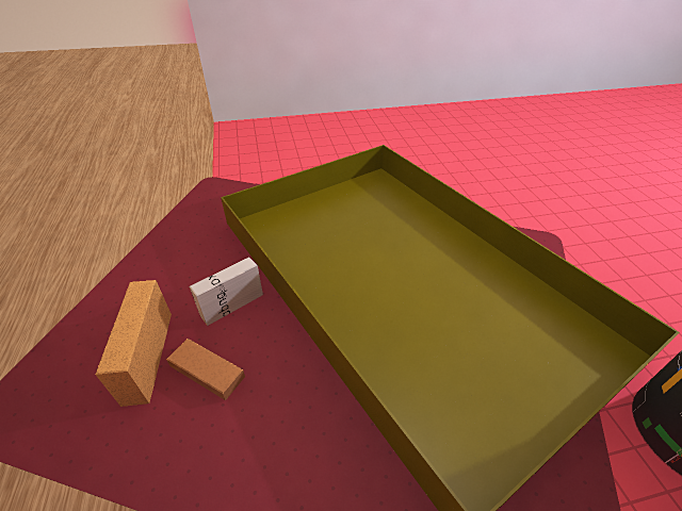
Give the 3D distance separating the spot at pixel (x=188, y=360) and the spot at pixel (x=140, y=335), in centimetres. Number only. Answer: 4.0
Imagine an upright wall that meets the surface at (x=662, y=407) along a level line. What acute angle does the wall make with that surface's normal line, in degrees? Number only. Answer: 90
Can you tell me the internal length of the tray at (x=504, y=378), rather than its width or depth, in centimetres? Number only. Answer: 34.7
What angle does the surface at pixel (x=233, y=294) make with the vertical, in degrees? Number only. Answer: 0
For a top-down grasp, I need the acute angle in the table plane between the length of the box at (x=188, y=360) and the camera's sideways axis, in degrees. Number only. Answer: 29
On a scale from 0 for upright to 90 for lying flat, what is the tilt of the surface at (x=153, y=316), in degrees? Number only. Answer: 0
